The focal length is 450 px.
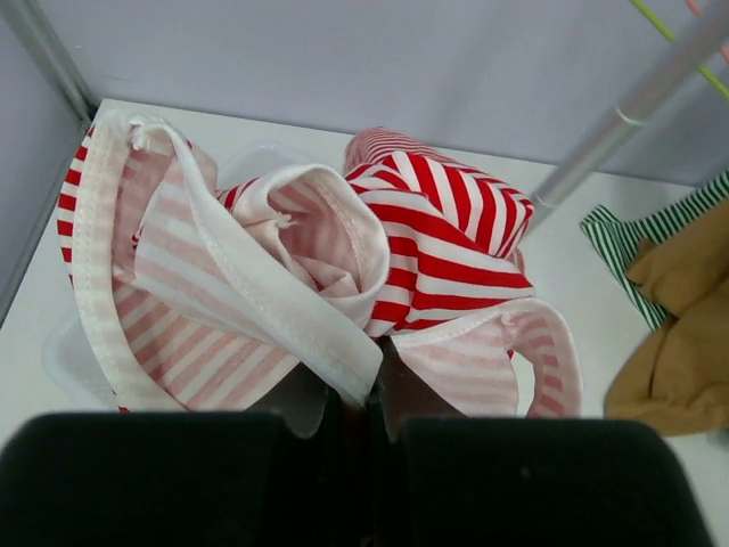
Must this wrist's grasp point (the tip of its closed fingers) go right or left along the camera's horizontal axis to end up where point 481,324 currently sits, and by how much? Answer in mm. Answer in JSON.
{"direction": "right", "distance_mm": 41}

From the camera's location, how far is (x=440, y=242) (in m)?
0.144

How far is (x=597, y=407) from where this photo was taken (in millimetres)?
560

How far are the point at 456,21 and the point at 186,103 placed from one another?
405 millimetres

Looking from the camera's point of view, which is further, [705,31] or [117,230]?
[705,31]

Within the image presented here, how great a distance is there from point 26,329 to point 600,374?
71.2cm

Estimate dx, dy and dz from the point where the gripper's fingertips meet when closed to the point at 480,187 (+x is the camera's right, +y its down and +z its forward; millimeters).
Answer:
(41, -50, 3)

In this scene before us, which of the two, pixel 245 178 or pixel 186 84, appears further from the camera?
pixel 186 84

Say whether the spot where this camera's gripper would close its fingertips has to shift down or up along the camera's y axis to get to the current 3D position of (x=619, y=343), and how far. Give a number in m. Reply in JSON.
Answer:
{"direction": "down", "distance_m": 0.070}

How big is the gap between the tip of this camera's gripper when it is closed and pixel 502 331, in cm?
5.0

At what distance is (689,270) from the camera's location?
566 millimetres

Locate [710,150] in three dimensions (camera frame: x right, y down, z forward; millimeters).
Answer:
(514, -189, 656)

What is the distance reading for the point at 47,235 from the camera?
56.2 centimetres

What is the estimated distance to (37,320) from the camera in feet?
1.704

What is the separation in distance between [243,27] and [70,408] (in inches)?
19.09

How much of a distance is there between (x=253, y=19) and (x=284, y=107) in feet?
0.459

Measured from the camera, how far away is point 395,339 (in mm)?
131

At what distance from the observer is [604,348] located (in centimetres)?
59.5

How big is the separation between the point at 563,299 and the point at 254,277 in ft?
1.957

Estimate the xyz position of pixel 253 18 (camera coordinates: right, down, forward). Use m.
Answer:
(-0.134, -0.308, 0.523)

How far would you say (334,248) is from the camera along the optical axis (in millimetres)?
136

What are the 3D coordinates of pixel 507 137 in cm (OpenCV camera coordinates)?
(21.4, -21.3, 67.0)

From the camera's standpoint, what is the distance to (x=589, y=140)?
302 mm

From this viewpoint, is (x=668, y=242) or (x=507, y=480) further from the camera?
(x=668, y=242)

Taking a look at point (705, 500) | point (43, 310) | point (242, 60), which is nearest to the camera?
point (705, 500)

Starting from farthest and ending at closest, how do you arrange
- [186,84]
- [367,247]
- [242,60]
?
[186,84], [242,60], [367,247]

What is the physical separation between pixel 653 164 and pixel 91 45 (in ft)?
2.732
